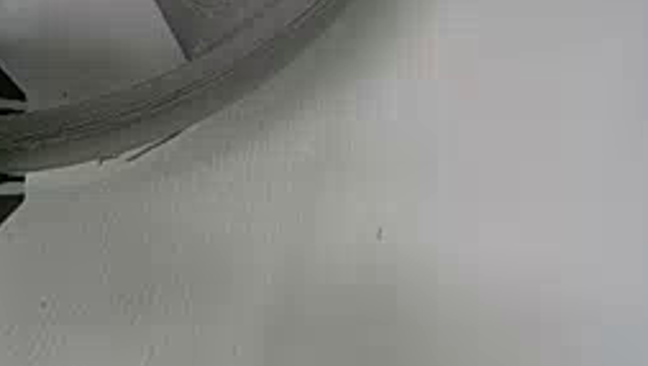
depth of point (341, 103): 0.200 metres
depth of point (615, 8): 0.233 metres
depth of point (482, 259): 0.217 metres
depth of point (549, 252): 0.225 metres
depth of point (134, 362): 0.181 metres
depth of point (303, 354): 0.198 metres
